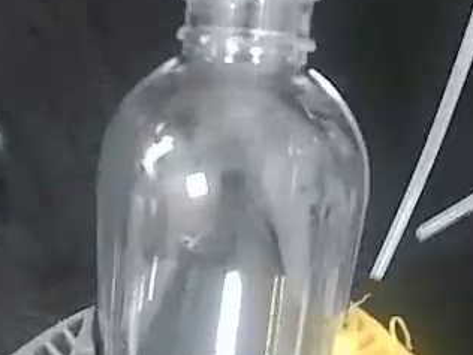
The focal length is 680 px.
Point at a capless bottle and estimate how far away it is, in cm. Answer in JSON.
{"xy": [231, 168], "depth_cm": 11.0}
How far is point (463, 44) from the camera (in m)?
0.156
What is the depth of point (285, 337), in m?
0.116
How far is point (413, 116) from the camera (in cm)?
16.2
